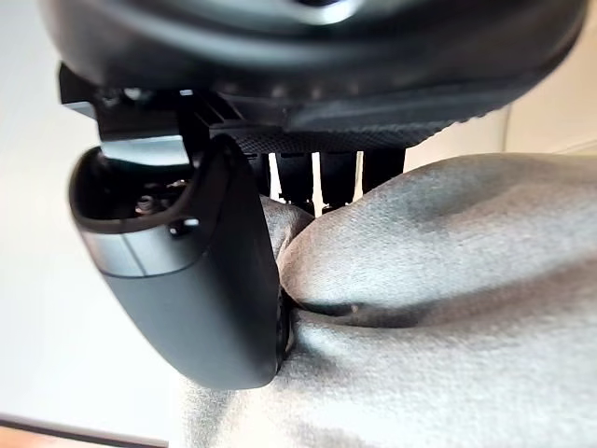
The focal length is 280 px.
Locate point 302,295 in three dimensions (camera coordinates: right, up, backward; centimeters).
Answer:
(-0.1, -2.1, -9.1)

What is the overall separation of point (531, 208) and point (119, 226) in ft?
0.295

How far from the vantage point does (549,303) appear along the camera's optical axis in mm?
64

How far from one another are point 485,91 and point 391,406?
7.5cm

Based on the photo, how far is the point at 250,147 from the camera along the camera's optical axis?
0.080 meters

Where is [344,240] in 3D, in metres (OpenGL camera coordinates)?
(0.012, -0.003, -0.084)

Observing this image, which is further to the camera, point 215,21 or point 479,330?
point 479,330

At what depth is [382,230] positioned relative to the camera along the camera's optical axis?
80mm

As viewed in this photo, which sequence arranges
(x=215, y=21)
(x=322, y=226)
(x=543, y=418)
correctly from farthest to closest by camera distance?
(x=322, y=226) → (x=543, y=418) → (x=215, y=21)

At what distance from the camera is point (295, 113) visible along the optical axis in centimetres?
5.5

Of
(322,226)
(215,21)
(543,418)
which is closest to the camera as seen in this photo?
(215,21)

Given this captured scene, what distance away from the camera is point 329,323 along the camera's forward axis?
8.4cm

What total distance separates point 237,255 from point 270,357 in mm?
37

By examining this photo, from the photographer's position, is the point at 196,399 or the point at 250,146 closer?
the point at 250,146

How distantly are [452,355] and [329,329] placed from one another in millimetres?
32

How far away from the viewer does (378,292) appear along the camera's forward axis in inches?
3.11

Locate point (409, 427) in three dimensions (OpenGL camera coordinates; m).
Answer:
(0.026, -0.050, -0.072)

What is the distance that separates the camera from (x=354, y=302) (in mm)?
82

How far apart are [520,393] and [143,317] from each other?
0.278 ft

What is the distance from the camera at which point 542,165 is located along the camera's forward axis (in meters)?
0.075

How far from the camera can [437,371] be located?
70 mm

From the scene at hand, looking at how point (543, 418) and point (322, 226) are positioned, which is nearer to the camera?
point (543, 418)

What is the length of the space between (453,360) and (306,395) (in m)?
0.042
